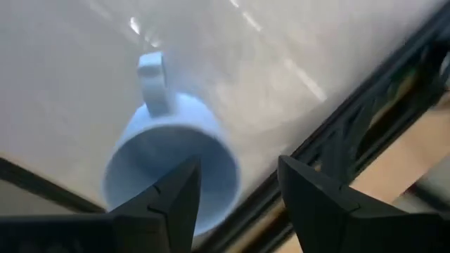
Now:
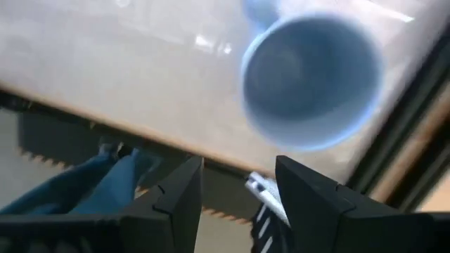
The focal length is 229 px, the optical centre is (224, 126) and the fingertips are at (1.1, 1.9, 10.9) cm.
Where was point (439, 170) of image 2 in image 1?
[284, 236]
